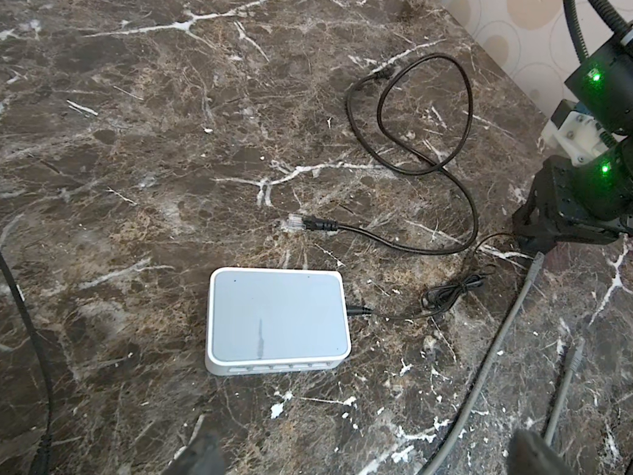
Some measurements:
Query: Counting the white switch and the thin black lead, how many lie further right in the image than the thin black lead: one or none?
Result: none
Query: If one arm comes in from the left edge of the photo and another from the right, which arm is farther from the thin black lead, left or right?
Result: left
